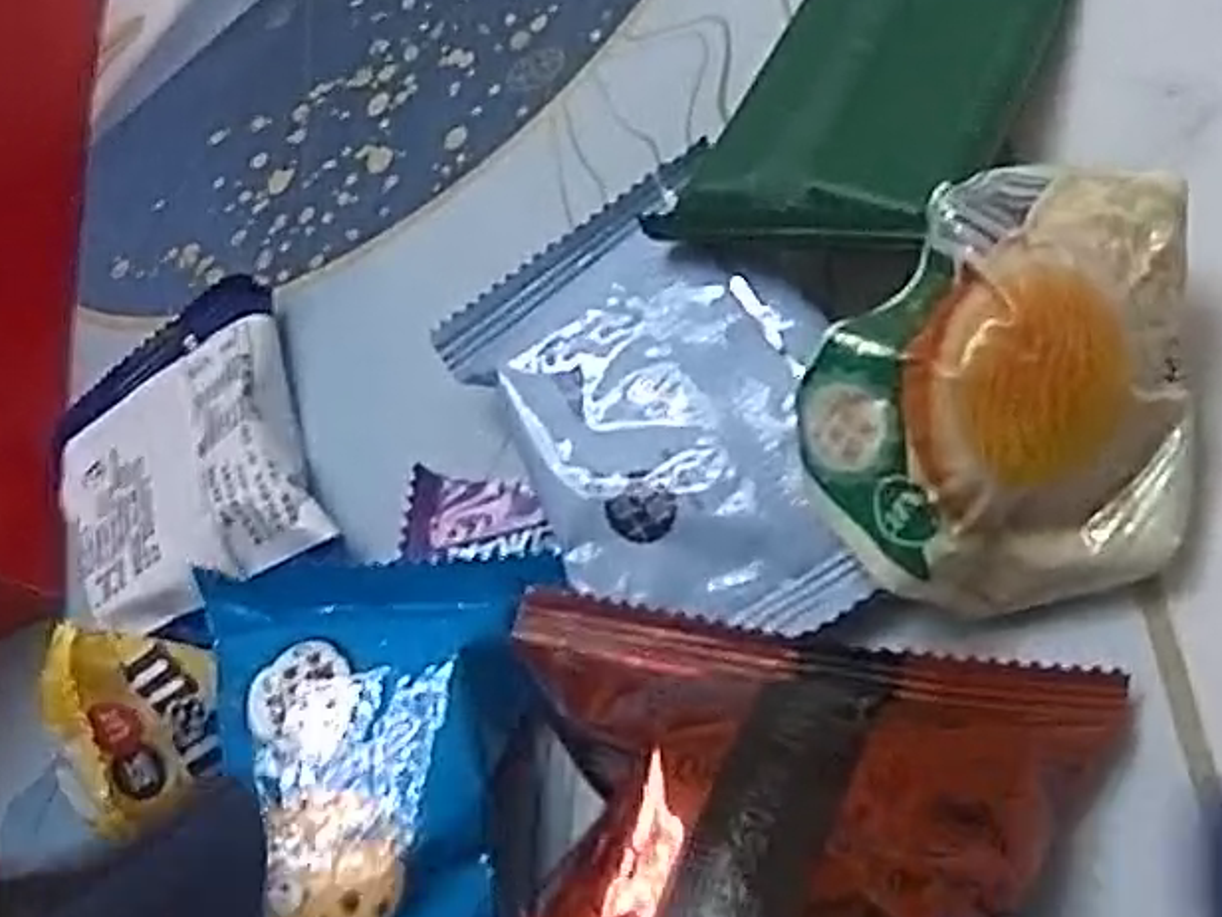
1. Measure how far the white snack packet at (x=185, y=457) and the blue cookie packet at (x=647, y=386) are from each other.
approximately 4.0 inches
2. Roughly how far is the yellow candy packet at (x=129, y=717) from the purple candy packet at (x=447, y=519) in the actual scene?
approximately 2.5 inches
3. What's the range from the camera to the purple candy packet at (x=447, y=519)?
approximately 9.7 inches
